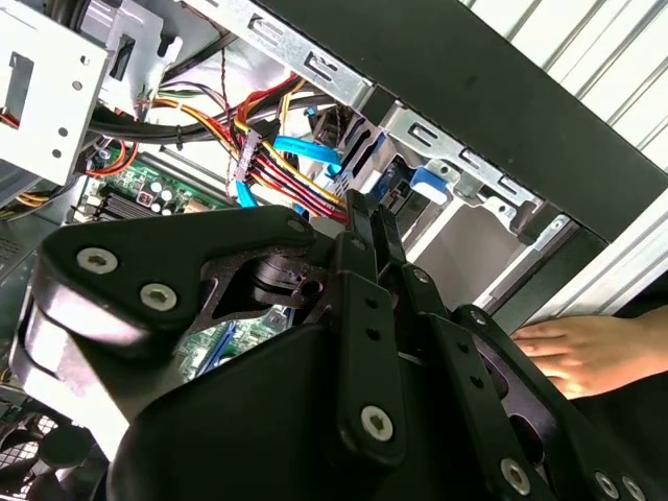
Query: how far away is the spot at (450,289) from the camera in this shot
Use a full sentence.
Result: The camera sees the spot at (450,289) at a depth of 26.8 centimetres.
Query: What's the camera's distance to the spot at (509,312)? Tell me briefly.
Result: The spot at (509,312) sits 20.6 centimetres from the camera.
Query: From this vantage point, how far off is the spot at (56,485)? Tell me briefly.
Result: The spot at (56,485) is at a depth of 31.9 centimetres.
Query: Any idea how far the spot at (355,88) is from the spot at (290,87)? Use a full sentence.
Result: As the crow flies, the spot at (355,88) to the spot at (290,87) is 10.3 centimetres.
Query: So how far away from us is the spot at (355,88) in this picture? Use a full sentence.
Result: The spot at (355,88) has a depth from the camera of 15.2 centimetres.
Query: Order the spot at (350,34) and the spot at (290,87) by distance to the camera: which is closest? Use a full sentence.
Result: In the comparison between the spot at (350,34) and the spot at (290,87), the closer to the camera is the spot at (350,34).
